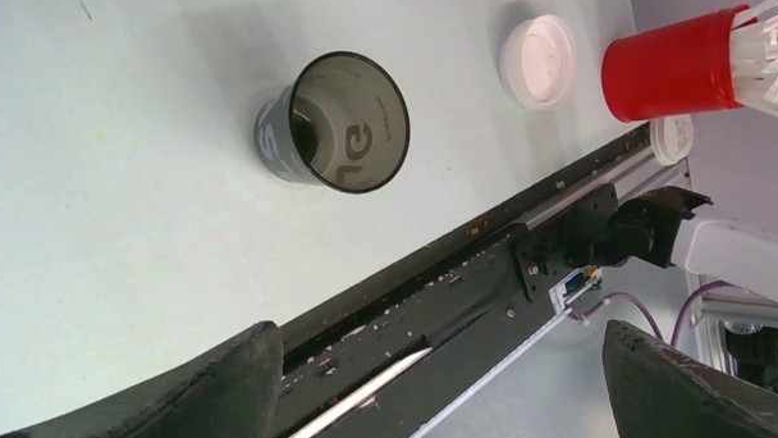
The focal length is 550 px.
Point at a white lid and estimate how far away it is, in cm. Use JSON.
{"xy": [540, 48], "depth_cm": 56.5}
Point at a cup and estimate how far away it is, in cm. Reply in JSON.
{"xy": [333, 124], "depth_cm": 42.7}
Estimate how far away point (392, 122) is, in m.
0.382
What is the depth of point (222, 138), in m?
0.387
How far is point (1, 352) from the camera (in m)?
0.313
